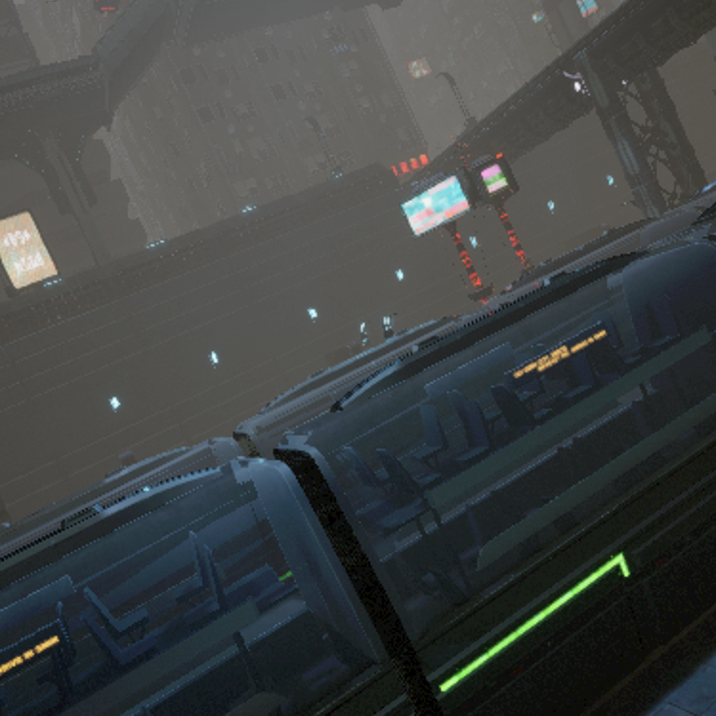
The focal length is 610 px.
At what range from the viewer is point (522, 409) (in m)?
9.19

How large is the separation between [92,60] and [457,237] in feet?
71.9

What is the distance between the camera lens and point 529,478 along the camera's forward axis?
11609 millimetres

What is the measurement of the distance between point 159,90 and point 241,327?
25.3m

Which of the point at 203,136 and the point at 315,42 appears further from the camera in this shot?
the point at 315,42

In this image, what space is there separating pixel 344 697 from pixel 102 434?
984 inches

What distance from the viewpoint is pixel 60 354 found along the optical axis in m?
28.1

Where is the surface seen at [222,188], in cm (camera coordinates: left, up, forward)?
(998, 1222, 4324)

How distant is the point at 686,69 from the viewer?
48.8 meters

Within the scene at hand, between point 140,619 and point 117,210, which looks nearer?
point 140,619

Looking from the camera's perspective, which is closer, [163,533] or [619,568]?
[619,568]

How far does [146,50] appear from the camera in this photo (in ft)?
115

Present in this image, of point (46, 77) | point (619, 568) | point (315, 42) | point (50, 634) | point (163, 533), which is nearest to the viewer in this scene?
point (50, 634)

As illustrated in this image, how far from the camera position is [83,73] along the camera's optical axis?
31.0 meters

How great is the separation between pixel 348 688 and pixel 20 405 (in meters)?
25.6

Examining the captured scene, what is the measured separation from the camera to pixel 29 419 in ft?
89.9

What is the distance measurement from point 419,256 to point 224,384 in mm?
14174

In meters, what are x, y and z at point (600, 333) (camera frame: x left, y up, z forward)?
(-3.49, 0.36, 9.52)

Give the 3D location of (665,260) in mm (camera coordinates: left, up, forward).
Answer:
(-5436, 1748, 11808)

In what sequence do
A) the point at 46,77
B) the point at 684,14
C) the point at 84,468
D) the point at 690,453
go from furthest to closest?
the point at 46,77, the point at 84,468, the point at 684,14, the point at 690,453

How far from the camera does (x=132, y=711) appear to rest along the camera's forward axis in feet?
39.6

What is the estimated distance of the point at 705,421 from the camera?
10.9 m

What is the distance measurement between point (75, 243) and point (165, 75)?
47.8 feet
